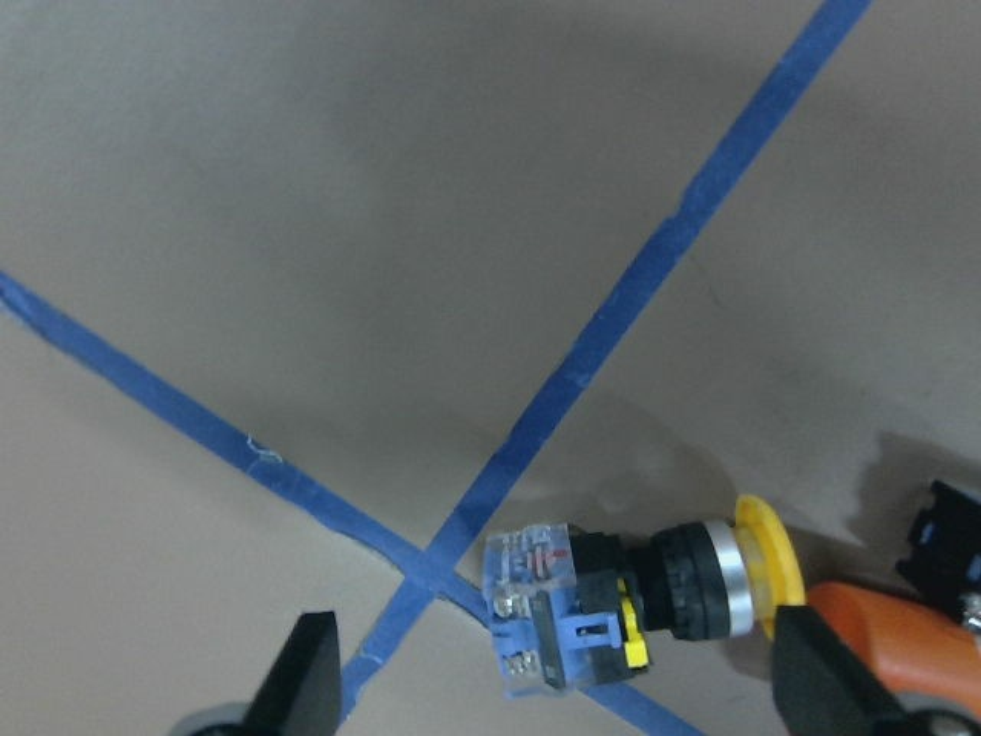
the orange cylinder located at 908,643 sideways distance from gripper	Right: 3 inches.
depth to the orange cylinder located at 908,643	7 inches.
